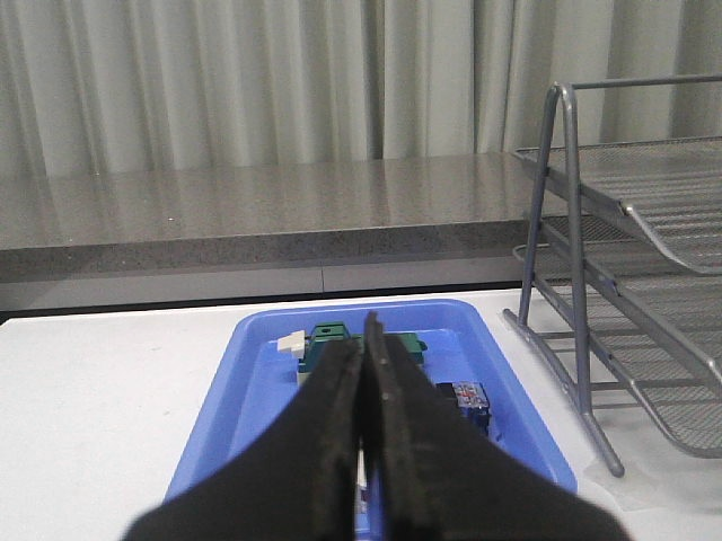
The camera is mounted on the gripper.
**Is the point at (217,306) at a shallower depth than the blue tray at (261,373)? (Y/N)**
N.

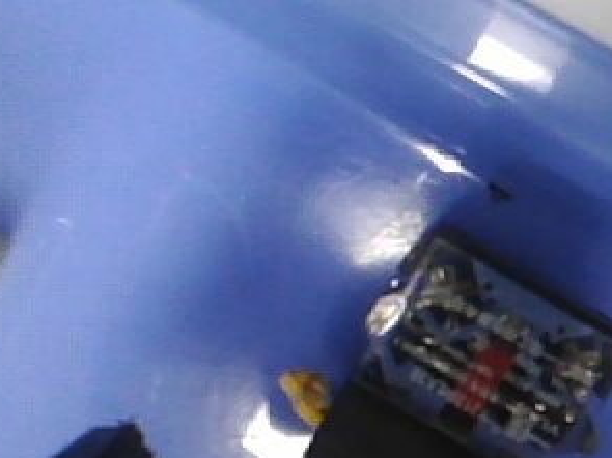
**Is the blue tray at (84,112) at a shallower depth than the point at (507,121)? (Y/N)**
N.

